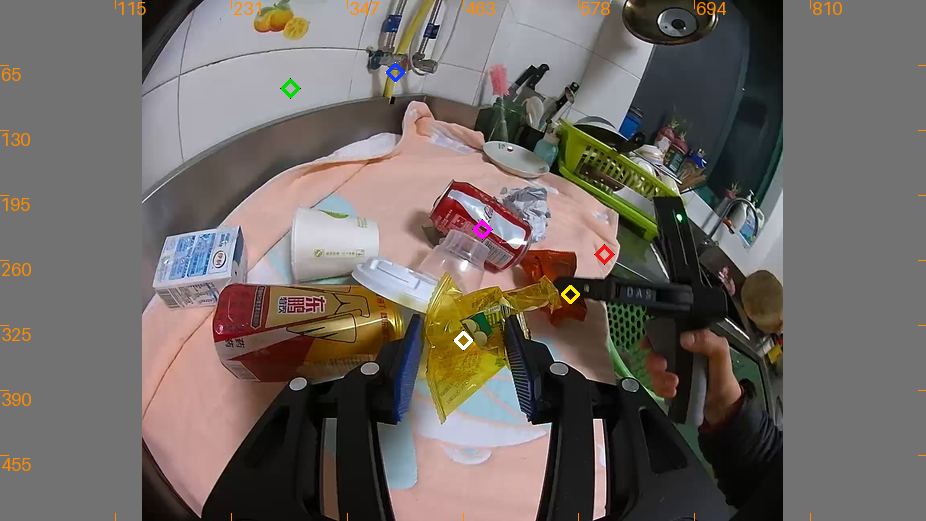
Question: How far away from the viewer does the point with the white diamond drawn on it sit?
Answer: approximately 128 millimeters

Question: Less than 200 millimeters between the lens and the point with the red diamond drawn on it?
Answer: no

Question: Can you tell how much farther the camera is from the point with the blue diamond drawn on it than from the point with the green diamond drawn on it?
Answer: approximately 198 millimeters

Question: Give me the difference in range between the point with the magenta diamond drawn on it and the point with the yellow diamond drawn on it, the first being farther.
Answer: approximately 50 millimeters

